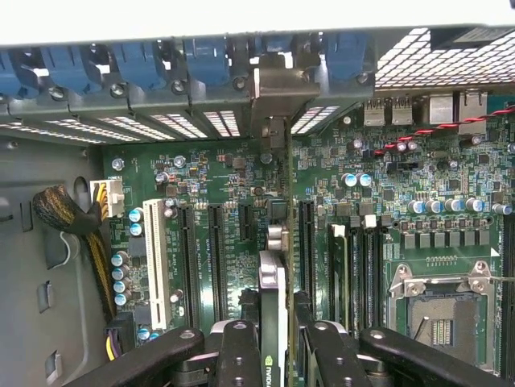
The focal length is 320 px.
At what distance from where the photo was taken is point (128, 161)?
21.4cm

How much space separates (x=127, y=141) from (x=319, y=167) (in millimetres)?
127

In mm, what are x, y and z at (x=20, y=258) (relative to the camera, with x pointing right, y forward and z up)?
(-110, 146, -28)

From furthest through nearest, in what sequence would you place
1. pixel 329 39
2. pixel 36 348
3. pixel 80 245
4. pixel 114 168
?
1. pixel 114 168
2. pixel 80 245
3. pixel 36 348
4. pixel 329 39

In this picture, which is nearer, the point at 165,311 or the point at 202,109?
the point at 202,109

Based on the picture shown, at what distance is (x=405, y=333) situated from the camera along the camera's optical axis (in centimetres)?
22.4

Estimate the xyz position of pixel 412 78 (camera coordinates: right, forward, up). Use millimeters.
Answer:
(78, 157, 60)

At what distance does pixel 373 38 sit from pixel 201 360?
107mm

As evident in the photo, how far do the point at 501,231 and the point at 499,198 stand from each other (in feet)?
0.078

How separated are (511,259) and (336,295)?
5.03 inches

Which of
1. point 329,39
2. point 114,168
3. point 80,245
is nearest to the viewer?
point 329,39

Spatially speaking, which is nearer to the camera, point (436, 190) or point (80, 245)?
point (80, 245)

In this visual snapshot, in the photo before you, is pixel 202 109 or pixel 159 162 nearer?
pixel 202 109

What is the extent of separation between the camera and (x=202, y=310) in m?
0.222

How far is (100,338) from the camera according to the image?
8.45 inches

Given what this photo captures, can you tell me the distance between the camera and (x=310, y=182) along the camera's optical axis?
21.7 centimetres

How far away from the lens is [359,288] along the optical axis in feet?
0.727

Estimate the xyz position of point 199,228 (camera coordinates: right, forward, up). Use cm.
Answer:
(-3.9, 21.8, -2.1)

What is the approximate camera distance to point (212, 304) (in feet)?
0.726

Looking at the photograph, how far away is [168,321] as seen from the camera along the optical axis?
0.214 metres

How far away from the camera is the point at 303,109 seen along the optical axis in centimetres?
12.5

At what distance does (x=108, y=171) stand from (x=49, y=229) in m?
0.060

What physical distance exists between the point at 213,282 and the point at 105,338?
85mm
